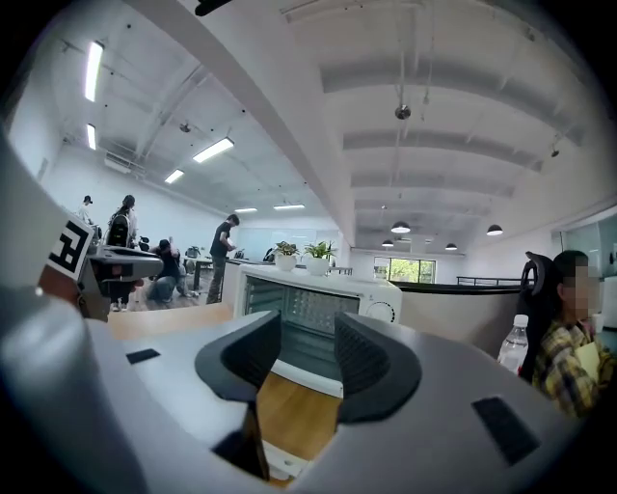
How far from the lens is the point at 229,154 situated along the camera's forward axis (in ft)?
10.648

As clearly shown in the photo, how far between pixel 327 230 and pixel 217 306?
15.902 feet

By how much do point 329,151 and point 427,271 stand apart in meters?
5.587

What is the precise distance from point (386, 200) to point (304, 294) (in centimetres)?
482.8

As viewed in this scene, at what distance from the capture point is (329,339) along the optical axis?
18.40 inches

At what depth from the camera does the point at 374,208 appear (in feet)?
15.499

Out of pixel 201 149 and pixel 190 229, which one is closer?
pixel 201 149

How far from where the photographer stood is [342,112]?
80.68 inches

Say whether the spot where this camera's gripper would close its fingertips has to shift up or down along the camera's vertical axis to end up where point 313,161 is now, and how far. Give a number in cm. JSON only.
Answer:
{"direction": "up", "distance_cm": 103.2}

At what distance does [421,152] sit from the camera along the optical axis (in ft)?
7.940

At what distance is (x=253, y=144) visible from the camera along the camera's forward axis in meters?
2.926

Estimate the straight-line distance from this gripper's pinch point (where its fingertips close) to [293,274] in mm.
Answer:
231

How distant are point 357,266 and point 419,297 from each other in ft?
17.803

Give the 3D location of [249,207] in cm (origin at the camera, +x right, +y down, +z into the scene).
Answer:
(-266.5, -155.5, 613.0)

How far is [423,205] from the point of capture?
406.6 cm

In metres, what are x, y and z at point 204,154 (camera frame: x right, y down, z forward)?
(-1.990, -1.681, 2.185)

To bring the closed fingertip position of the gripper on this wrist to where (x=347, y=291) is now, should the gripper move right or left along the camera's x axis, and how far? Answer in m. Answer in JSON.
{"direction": "right", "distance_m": 0.083}

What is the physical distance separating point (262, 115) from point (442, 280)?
7024mm

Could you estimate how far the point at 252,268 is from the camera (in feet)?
1.229

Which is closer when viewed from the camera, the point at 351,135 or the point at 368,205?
the point at 351,135

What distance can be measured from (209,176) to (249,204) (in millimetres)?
2155

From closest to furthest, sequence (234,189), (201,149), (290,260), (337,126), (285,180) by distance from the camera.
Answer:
1. (290,260)
2. (337,126)
3. (201,149)
4. (285,180)
5. (234,189)

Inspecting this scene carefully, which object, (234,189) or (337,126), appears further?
(234,189)

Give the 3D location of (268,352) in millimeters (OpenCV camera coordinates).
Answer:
(-26, 69, 78)

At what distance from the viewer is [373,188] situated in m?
3.932

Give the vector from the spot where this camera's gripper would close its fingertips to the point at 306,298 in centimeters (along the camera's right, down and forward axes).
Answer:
(-0.5, 17.0, 45.4)

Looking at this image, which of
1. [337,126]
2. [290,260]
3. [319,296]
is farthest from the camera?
[337,126]
